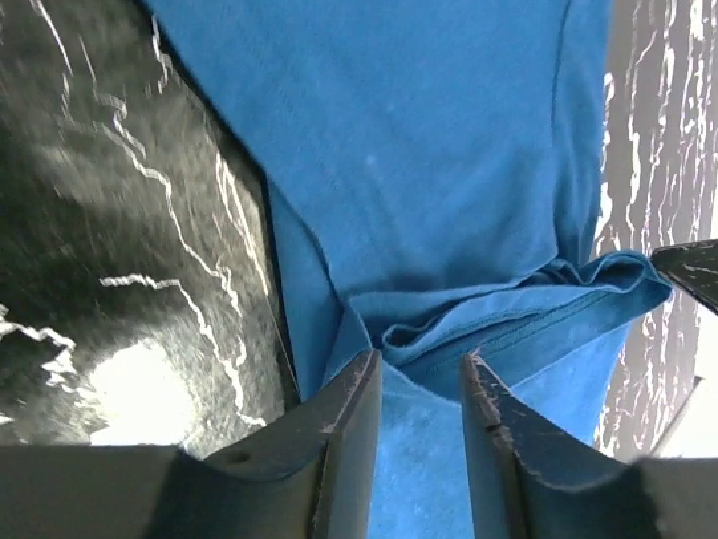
Estimate the straight-line distance from the gripper tips to the blue cloth at x=417, y=112.
[1] 26 mm
[2] 197 mm
[3] 101 mm
[4] 52 mm
[3]
